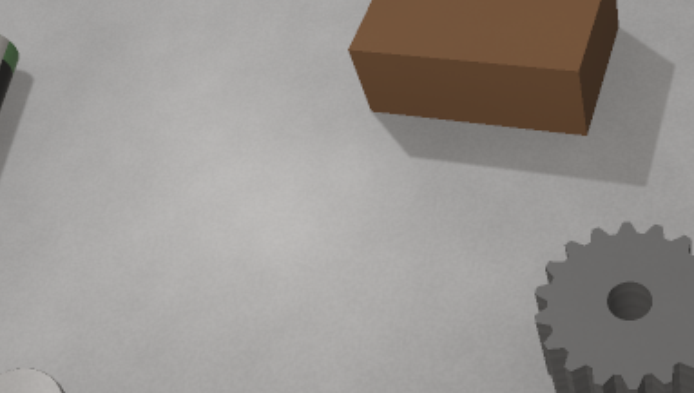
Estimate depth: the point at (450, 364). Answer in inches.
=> 7.6in
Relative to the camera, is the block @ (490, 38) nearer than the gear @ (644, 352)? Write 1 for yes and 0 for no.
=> 0
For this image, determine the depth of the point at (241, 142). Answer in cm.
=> 24.1cm
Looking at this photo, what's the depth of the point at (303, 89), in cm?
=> 24.7cm
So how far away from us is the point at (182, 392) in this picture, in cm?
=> 20.5cm
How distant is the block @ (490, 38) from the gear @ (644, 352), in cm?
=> 7.8cm
